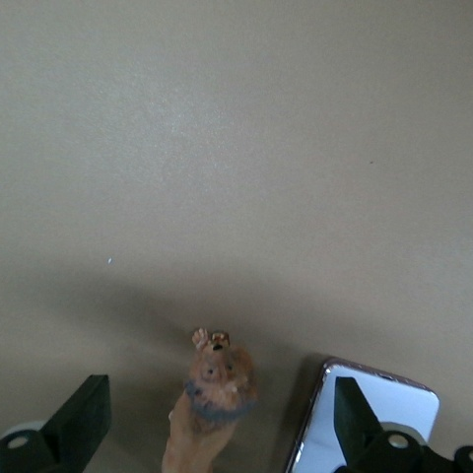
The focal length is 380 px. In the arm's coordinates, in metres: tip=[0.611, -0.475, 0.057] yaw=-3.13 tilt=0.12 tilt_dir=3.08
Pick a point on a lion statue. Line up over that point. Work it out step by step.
Lion statue: pixel (218, 383)
Where the gripper would land: (223, 384)
Gap right in the picture: about -0.002 m
Gap up in the picture: about 0.000 m
Picture right, in the arm's axes = (cos(yaw), sin(yaw)) = (cos(-3.13), sin(-3.13)) = (-1.000, -0.012)
Picture up, in the arm's axes = (-sin(yaw), cos(yaw)) = (0.012, -1.000)
Move = gap right * picture right + gap up * picture up = -0.002 * (-1.000, -0.012) + 0.000 * (0.012, -1.000) = (0.002, 0.000) m
New position = tip + move = (0.611, -0.475) + (0.002, 0.000) = (0.613, -0.475) m
Length of the move = sqrt(0.002^2 + 0.000^2) = 0.002 m
Lined up already (within 0.02 m)? 0.002 < 0.02, so yes
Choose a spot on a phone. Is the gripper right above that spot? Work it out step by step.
Phone: pixel (412, 410)
Where the gripper would land: (223, 384)
Gap right in the picture: about 0.117 m
Gap up in the picture: about -0.050 m
Picture right, in the arm's axes = (cos(yaw), sin(yaw)) = (cos(-3.13), sin(-3.13)) = (-1.000, -0.012)
Picture up, in the arm's axes = (-sin(yaw), cos(yaw)) = (0.012, -1.000)
Move = gap right * picture right + gap up * picture up = 0.117 * (-1.000, -0.012) + (-0.050) * (0.012, -1.000) = (-0.118, 0.049) m
New position = tip + move = (0.611, -0.475) + (-0.118, 0.049) = (0.493, -0.426) m
Length of the move = sqrt((-0.118)^2 + 0.049^2) = 0.128 m
Lined up (within 0.02 m)? 0.128 >= 0.02, so no
